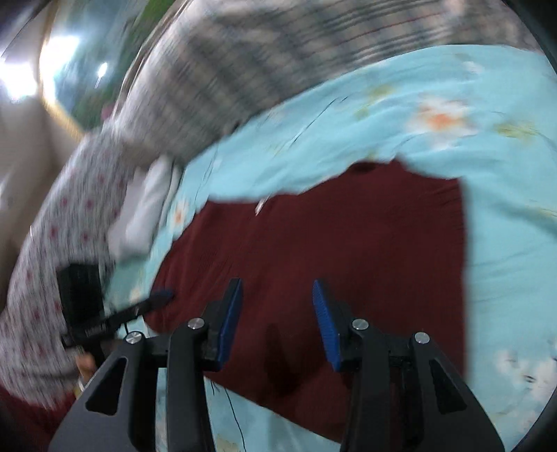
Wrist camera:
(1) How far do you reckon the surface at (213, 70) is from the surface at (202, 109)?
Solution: A string stretched from the surface at (213, 70) to the surface at (202, 109) would measure 4.4 inches.
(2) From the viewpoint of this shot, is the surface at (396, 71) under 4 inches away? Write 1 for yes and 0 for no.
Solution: 0
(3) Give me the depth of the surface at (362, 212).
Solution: In camera coordinates, the surface at (362, 212) has a depth of 7.7 inches.
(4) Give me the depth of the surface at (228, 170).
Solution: The distance from the camera to the surface at (228, 170) is 17.5 inches.
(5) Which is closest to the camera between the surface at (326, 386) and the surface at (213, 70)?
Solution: For the surface at (326, 386) versus the surface at (213, 70), closer to the camera is the surface at (326, 386).
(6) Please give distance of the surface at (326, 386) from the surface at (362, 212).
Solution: The real-world distance between the surface at (326, 386) and the surface at (362, 212) is approximately 6.2 inches.
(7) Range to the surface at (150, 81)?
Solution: The surface at (150, 81) has a depth from the camera of 15.2 inches.
